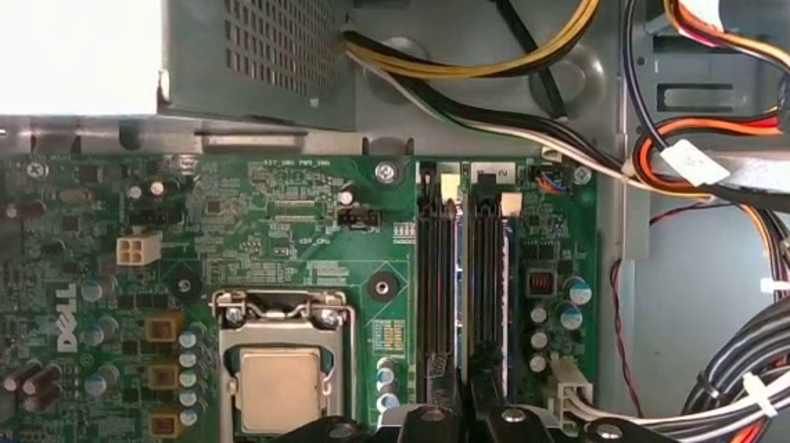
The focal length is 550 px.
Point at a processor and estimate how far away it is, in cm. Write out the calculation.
Location: (280, 392)
Edge pixels: (239, 391), (320, 391)
Span in pixels = 320 − 239 = 81 px
Physical span ≈ 3.0 cm
Distance from the camera = focal length × physical span ÷ span in pixels = 550 × 3.0 ÷ 81 = 20.4 cm
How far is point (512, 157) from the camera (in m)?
0.21
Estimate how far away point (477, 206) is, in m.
0.19
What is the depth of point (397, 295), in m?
0.21
